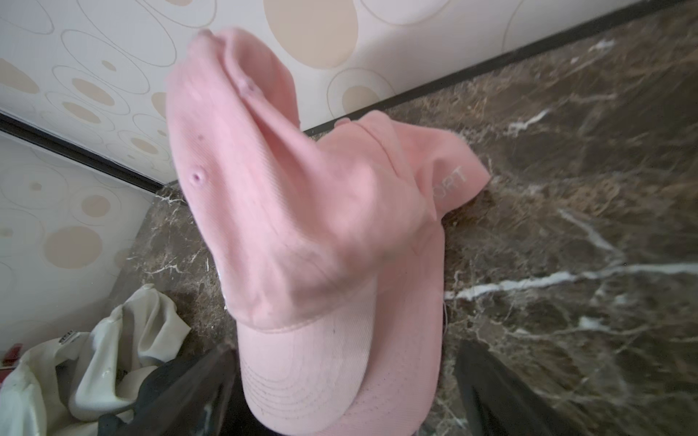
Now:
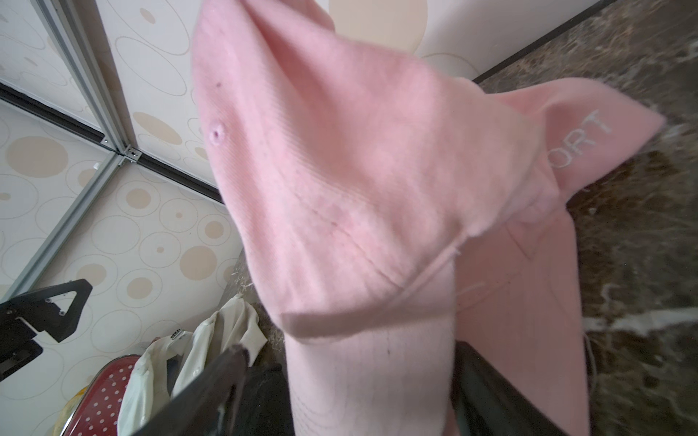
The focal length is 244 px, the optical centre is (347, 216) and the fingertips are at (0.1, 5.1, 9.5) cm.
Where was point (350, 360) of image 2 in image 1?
[305, 340]
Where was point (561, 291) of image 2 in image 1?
[434, 277]
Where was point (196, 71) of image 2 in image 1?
[176, 122]
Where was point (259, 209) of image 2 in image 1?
[235, 237]
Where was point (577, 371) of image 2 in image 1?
[438, 323]
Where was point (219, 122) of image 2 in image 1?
[200, 168]
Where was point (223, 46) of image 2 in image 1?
[211, 113]
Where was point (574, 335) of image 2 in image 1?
[438, 303]
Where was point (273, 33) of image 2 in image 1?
[265, 125]
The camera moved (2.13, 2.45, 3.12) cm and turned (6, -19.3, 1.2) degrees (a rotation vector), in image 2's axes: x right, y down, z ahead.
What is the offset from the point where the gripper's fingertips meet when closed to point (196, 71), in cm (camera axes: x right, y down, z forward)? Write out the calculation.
Same point in image 1: (176, 122)
Lens distortion: small
With the camera's turn undone = (176, 122) rotated by (-6, 19.3, -1.2) degrees = (280, 164)
Disparity in y = 164 − 71 = 93 px
Pixels from centre = 164 − 216 = -52 px
Depth = (focal length × move down − pixels from centre × move ahead) ÷ disparity = (244 × 2.45 − (-52) × 3.12) ÷ 93 = (597.8 − (-162.24)) ÷ 93 = 760.04 ÷ 93 = 8.2 cm
Right of the camera ≈ -5.1 cm
Down from the camera ≈ -4.5 cm
Offset = (right, down, depth) − fingertips = (-5.1, -4.5, 8.2) − (0.1, 5.1, 9.5) = (-5.2, -9.6, -1.3) cm
Would the fingertips close on that exact spot? no
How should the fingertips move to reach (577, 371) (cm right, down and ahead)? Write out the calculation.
Same point in image 1: (438, 323)
Lens distortion: small, but non-square pixels can throw off triangulation
Estimated depth ≈ 10.2 cm
Right of the camera ≈ 9.6 cm
Down from the camera ≈ 6.0 cm
Offset = (right, down, depth) − fingertips = (9.6, 6.0, 10.2) − (0.1, 5.1, 9.5) = (9.5, 0.9, 0.7) cm
Would the fingertips close on that exact spot? no
